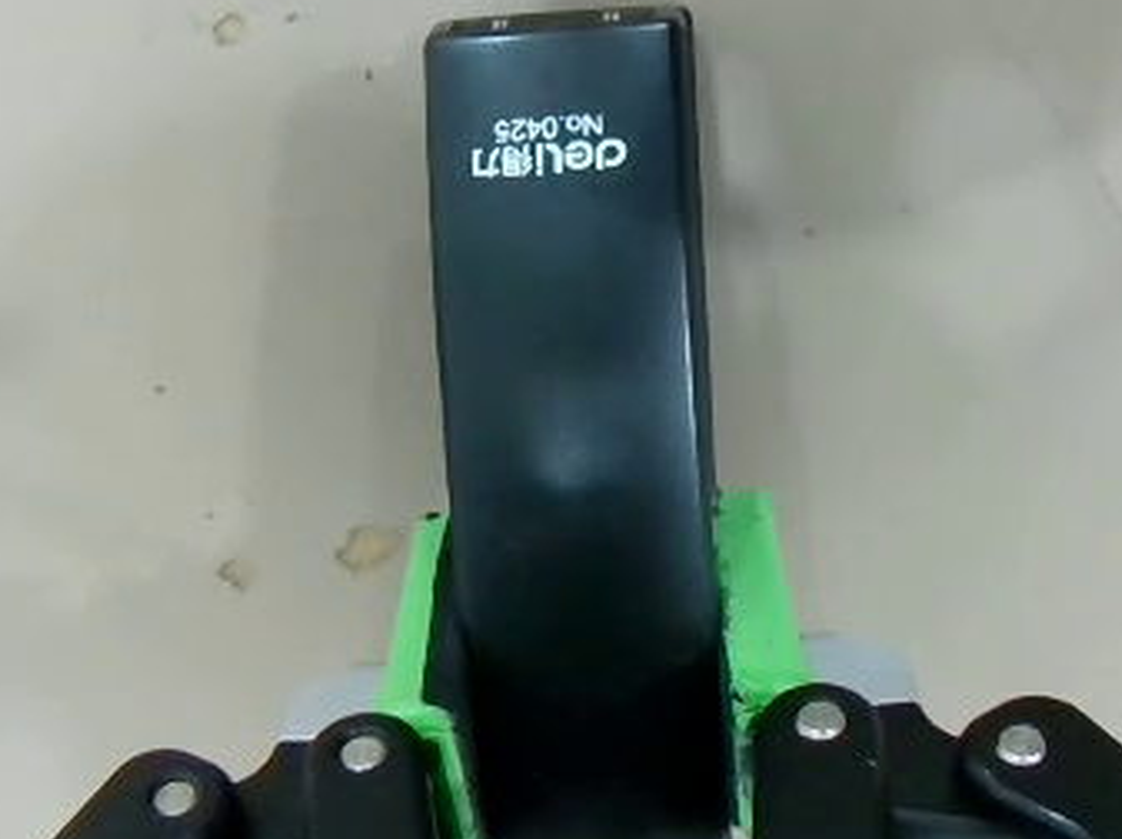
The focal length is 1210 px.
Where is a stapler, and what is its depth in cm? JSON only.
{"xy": [580, 337], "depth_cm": 12.6}
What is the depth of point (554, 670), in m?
0.13
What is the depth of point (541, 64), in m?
0.12
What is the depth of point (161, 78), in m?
0.15
